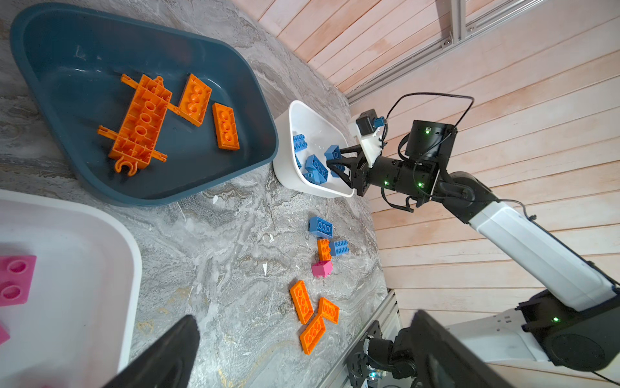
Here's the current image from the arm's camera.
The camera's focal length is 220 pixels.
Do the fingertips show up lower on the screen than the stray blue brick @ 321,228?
Yes.
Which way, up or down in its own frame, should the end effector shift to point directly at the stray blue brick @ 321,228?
Move down.
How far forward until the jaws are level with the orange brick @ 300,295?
21.9 cm ahead.
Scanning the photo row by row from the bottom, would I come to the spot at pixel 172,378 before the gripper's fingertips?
Yes.
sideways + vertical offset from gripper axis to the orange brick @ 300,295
The gripper should go 0.2 cm left and 23.4 cm down.
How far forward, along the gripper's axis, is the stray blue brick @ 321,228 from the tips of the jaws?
34.0 cm.
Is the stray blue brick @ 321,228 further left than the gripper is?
no
